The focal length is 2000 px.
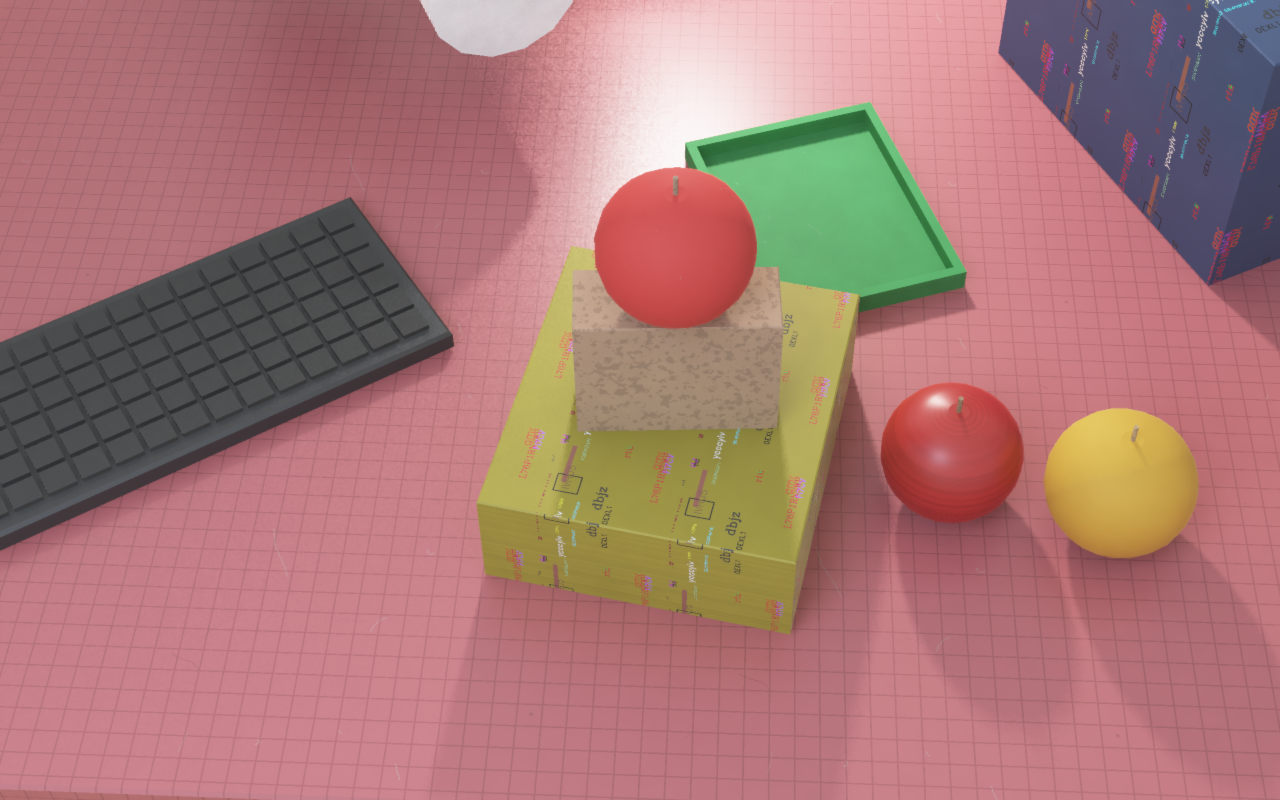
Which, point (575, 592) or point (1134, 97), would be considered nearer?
point (575, 592)

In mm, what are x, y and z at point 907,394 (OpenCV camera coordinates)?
(148, -3, 1108)

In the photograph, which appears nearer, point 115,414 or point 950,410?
point 950,410

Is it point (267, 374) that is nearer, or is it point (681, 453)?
point (681, 453)

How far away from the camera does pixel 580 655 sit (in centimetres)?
100.2

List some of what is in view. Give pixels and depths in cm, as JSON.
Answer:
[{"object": "keyboard", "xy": [201, 363], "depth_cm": 110.6}, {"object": "box", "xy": [677, 363], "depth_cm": 97.3}]

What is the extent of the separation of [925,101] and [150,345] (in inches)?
19.76

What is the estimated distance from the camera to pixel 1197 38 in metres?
1.083

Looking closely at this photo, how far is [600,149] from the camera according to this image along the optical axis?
1.237 meters

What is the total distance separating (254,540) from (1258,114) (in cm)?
57.5

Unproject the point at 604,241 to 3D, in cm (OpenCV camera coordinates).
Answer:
(-1.6, -7.3, 92.0)

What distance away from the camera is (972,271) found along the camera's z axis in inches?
45.96

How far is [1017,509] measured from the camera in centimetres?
105.7

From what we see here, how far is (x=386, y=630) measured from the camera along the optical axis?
3.322 ft

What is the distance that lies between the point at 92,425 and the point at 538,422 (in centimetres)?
25.3

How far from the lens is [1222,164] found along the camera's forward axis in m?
1.102

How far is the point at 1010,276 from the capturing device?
1.164m

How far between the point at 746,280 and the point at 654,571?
0.528 ft
